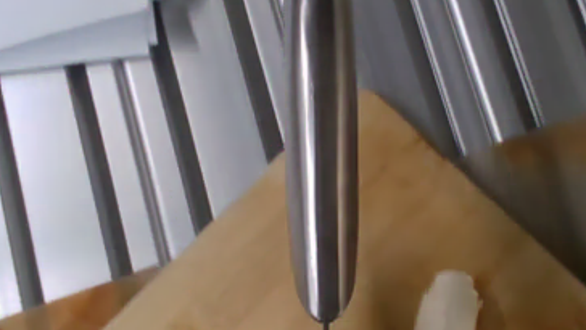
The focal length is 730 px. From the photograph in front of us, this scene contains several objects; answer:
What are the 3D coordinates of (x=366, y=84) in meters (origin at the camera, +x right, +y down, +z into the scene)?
(0.035, -0.038, 0.345)

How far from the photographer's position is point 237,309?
0.302 metres

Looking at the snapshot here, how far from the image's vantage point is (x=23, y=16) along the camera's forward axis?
348 millimetres

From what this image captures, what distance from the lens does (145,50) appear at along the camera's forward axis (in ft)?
1.147

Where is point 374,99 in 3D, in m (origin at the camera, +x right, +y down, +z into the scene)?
(0.036, -0.029, 0.321)

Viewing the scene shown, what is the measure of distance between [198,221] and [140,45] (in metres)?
0.088

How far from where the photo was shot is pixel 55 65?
350mm

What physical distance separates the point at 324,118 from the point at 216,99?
0.650 ft

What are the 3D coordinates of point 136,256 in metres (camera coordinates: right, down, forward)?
(-0.070, 0.041, 0.331)

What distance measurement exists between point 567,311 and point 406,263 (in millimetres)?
71

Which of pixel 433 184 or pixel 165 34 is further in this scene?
pixel 165 34

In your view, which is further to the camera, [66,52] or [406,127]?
[66,52]

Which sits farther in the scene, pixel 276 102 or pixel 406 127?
pixel 276 102

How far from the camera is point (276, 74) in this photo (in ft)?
1.142

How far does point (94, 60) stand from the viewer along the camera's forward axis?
35.0cm

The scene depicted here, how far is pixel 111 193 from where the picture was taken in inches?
13.30

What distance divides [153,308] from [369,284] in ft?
0.296

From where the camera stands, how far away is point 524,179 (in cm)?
32.9

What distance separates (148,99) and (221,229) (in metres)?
0.078

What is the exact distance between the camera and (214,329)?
301 mm

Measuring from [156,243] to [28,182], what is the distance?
6.6 centimetres
